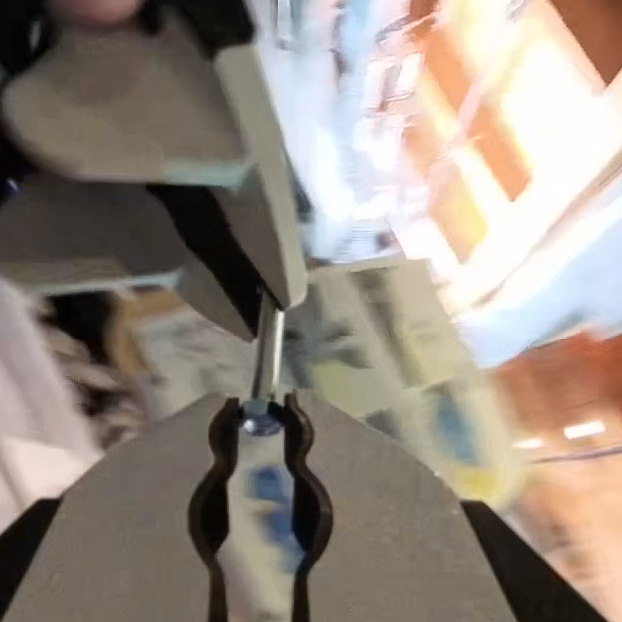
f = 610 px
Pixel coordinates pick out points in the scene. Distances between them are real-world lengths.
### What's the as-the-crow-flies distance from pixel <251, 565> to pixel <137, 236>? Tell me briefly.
Best guess: 0.304 m.

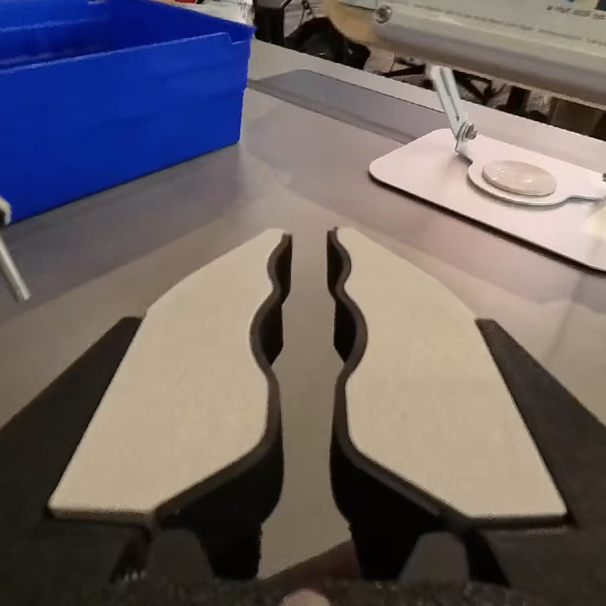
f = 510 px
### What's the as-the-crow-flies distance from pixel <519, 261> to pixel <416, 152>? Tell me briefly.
Best guess: 0.177 m.

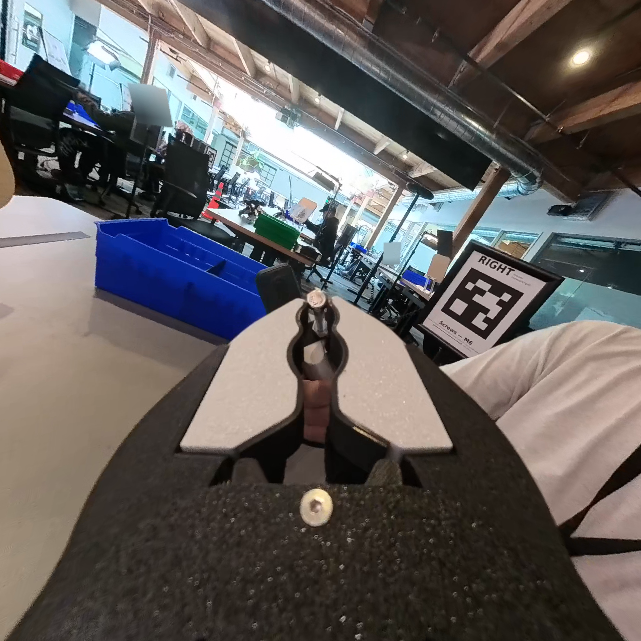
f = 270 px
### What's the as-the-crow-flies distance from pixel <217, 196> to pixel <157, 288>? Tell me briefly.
Best guess: 5.255 m.

